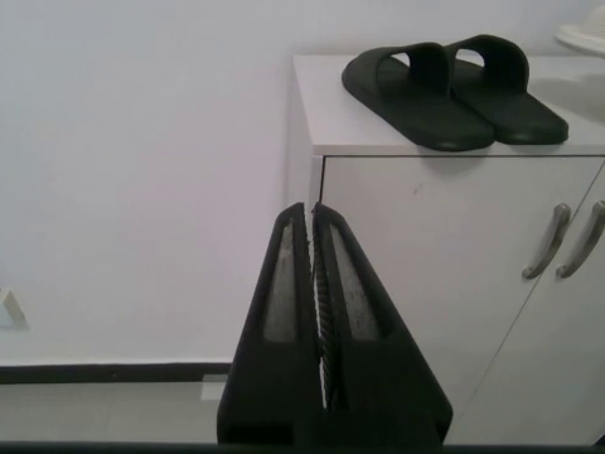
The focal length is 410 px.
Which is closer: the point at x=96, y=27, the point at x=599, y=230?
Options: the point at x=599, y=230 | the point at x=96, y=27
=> the point at x=599, y=230
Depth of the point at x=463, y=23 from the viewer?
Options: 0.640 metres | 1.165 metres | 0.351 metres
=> 0.640 metres
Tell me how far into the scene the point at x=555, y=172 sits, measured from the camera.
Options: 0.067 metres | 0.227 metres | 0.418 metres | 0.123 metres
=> 0.418 metres
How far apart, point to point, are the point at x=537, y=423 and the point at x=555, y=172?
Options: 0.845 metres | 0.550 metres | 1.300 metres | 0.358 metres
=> 0.550 metres
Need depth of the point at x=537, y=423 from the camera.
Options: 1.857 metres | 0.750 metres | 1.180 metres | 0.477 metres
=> 0.750 metres
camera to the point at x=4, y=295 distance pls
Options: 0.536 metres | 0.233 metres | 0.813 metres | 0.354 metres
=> 0.813 metres
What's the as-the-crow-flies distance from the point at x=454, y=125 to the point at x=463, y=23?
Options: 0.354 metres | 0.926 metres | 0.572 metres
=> 0.354 metres
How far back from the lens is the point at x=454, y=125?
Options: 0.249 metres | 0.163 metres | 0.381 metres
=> 0.381 metres
